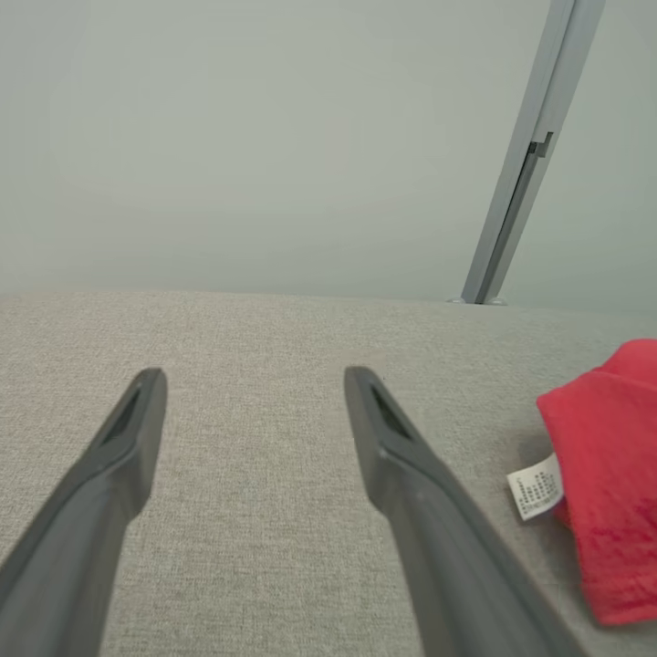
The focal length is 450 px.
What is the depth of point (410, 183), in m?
0.66
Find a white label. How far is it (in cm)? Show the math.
Position in the image: (537, 487)
Endpoints: (528, 467), (549, 509)
Size in pixels = sqrt((549 - 528)**2 + (509 - 467)**2) = 47 px
Actual size ~ 2.5 cm
Depth = focal length * actual size / size in pixels = 450 * 2.5 / 47 = 23.9 cm
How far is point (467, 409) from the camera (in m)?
0.29
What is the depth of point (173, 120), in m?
0.62
